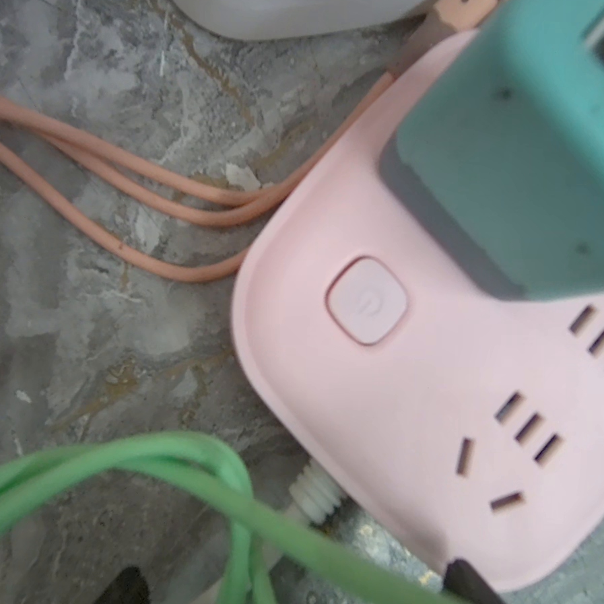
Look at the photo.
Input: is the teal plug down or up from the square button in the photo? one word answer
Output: Up.
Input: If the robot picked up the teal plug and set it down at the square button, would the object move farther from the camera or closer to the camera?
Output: Farther.
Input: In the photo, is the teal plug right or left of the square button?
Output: Right.
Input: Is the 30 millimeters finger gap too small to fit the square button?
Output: No.
